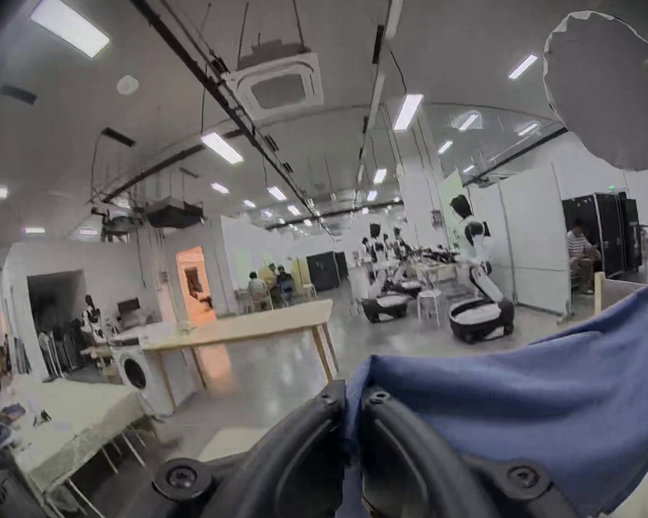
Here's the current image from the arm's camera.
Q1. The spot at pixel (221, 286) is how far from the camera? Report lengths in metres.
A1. 6.62

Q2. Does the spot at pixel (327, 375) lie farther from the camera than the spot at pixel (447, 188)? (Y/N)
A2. N

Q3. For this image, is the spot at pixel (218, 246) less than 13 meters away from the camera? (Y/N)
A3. Y

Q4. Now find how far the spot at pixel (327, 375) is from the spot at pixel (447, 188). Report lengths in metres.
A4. 3.35

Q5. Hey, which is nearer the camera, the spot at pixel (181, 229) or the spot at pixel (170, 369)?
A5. spot at pixel (170, 369)

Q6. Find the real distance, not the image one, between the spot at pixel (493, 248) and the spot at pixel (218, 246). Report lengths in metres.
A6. 6.77

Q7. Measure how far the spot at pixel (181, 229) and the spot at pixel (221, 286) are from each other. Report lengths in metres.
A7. 2.44

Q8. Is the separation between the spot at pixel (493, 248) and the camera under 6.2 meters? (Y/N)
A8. Y

